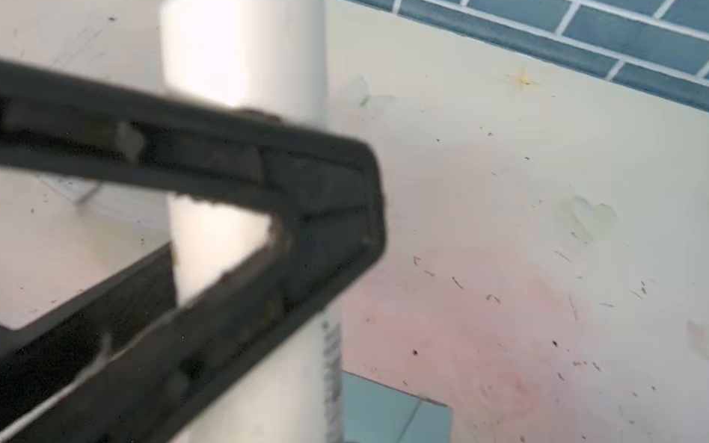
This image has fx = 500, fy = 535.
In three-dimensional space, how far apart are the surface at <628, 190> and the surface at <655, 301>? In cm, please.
Close to 8.9 centimeters.
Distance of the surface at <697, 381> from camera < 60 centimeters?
Yep
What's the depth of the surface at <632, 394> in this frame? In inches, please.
About 14.5 inches.
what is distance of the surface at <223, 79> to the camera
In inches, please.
2.4 inches.
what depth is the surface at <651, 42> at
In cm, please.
I'd estimate 50.5 centimeters.
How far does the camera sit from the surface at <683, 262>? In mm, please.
The surface at <683, 262> sits about 428 millimeters away.
